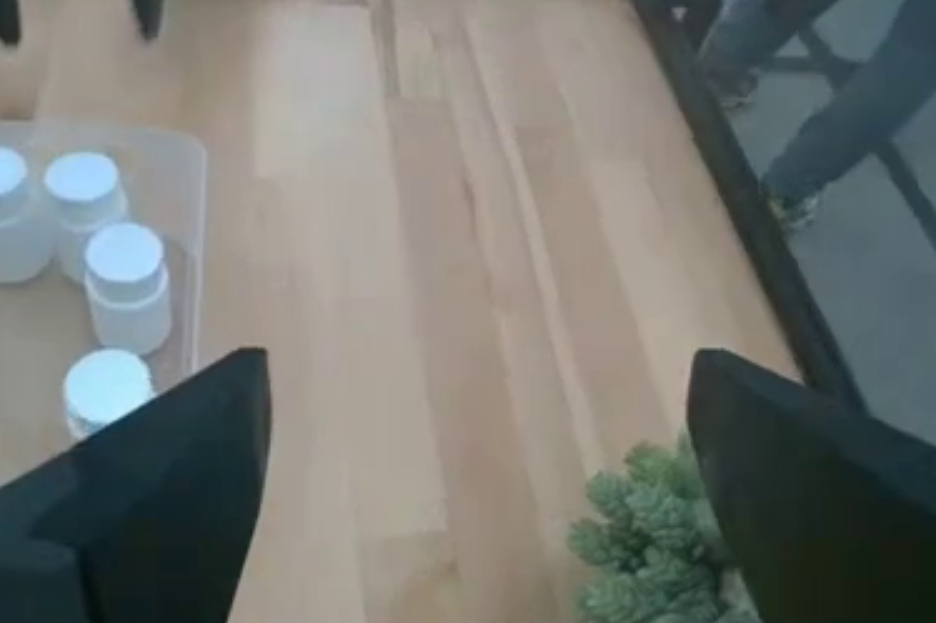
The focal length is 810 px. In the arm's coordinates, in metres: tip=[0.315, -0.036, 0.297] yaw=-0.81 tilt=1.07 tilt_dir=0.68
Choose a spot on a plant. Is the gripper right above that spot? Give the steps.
Plant: pixel (674, 584)
Spot straight below the gripper: below the picture
Gap right in the picture ≈ 0.128 m
Gap up in the picture ≈ 0.052 m
Picture right, in the arm's axes = (cos(yaw), sin(yaw)) = (cos(-0.81), sin(-0.81)) = (0.689, -0.724)
Picture up, in the arm's axes = (-sin(yaw), cos(yaw)) = (0.724, 0.689)
Move = gap right × picture right + gap up × picture up = 0.128 × (0.689, -0.724) + 0.052 × (0.724, 0.689) = (0.126, -0.057) m
Target = tip + move = (0.315, -0.036) + (0.126, -0.057) = (0.441, -0.093) m
Length of the move = √(0.126² + (-0.057)²) = 0.138 m
Lined up (within 0.02 m)? 0.138 ≥ 0.02, so no
